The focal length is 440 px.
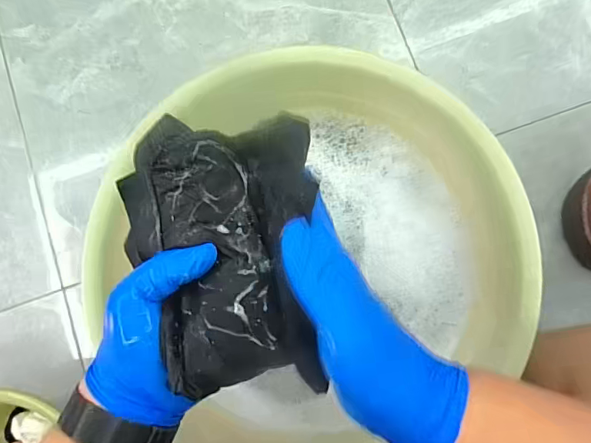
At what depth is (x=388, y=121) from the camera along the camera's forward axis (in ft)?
1.653

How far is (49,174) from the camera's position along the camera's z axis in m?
0.942

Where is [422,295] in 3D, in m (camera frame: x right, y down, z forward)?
(0.136, 0.079, 0.467)

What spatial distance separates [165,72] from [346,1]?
1.402ft

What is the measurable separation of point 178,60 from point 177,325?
32.73 inches

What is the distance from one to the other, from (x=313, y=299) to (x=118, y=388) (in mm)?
137

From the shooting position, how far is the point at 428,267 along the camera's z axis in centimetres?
46.6

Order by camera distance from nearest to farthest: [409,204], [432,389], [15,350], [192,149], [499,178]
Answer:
[432,389], [192,149], [499,178], [409,204], [15,350]

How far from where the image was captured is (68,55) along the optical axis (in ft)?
3.135

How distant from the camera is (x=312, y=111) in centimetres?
50.5

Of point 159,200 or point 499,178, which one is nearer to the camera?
point 159,200

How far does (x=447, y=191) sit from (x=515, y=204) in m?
0.088

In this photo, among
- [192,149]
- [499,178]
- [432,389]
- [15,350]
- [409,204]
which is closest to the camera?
[432,389]

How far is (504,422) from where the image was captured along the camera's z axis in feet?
0.739

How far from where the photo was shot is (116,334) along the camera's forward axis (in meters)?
0.266

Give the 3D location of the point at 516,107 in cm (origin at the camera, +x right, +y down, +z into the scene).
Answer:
(45.7, -23.6, 90.2)

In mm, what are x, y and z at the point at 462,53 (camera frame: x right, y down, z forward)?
(347, -349, 905)

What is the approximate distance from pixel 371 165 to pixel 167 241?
28.7 centimetres

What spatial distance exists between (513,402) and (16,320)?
972 millimetres

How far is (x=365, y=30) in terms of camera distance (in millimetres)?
948

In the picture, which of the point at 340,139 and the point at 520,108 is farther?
the point at 520,108

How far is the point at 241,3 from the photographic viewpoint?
3.102 feet
